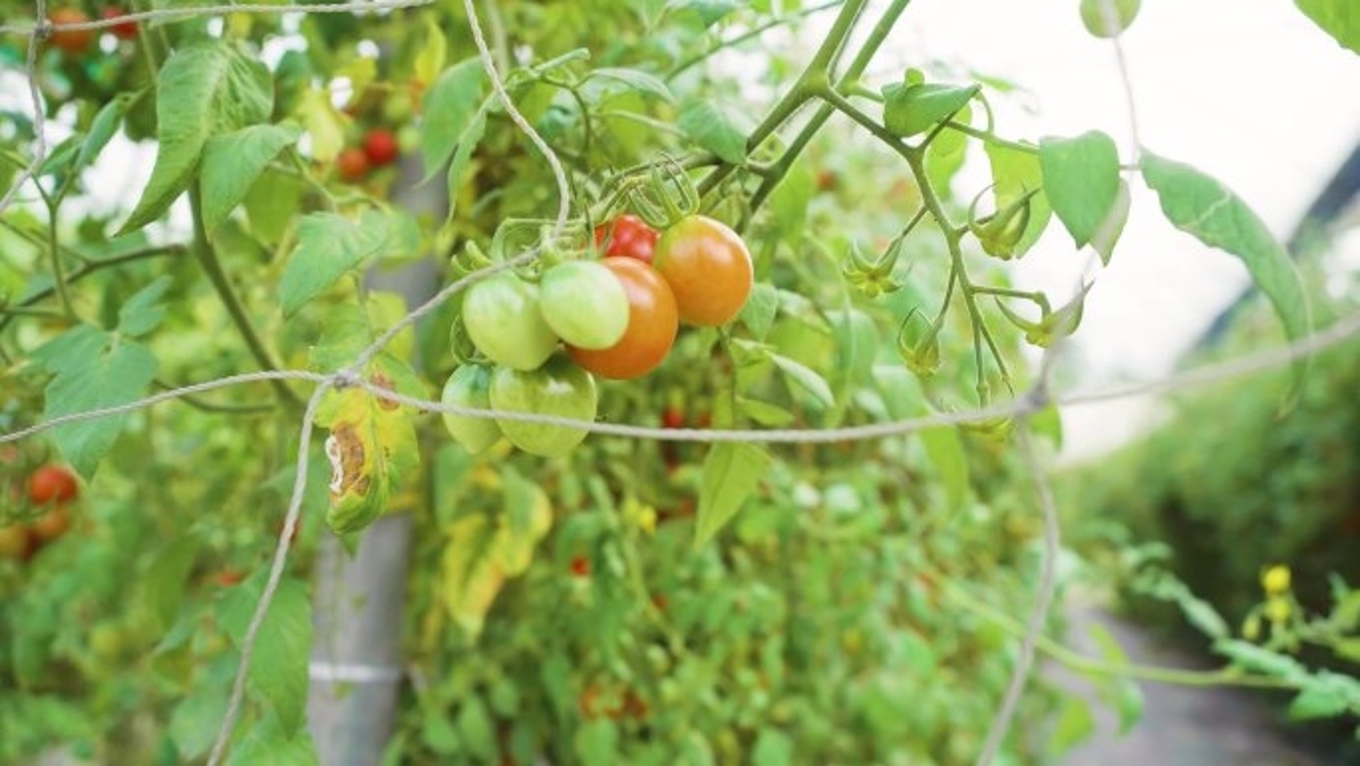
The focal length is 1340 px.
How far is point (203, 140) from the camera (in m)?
0.451
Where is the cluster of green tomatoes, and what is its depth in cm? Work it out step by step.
Pixel: (589, 327)
Endpoints: (446, 418), (736, 235)
Span in the image = √((736 − 446)² + (418 − 235)²) = 343 px
Actual span ≈ 10.2 cm
Depth = focal length × actual span / span in the image = 1340 × 10.2 / 343 = 39.8 cm
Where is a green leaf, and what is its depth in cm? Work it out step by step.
Pixel: (1231, 235)
Endpoints: (1150, 152), (1309, 325)
Span in the image = √((1309 − 1150)² + (325 − 152)²) = 235 px
Actual span ≈ 6.3 cm
Depth = focal length × actual span / span in the image = 1340 × 6.3 / 235 = 35.9 cm
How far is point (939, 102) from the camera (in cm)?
41.2
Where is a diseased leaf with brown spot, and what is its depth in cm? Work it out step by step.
Pixel: (368, 446)
Endpoints: (348, 532), (388, 359)
Span in the image = √((388 − 348)² + (532 − 359)²) = 178 px
Actual span ≈ 5.4 cm
Depth = focal length × actual span / span in the image = 1340 × 5.4 / 178 = 40.7 cm
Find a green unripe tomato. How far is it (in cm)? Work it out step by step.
Pixel: (545, 400)
Endpoints: (492, 404), (597, 404)
Span in the image = 597 − 492 = 105 px
Actual span ≈ 3.1 cm
Depth = focal length × actual span / span in the image = 1340 × 3.1 / 105 = 39.6 cm
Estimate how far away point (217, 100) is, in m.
0.467
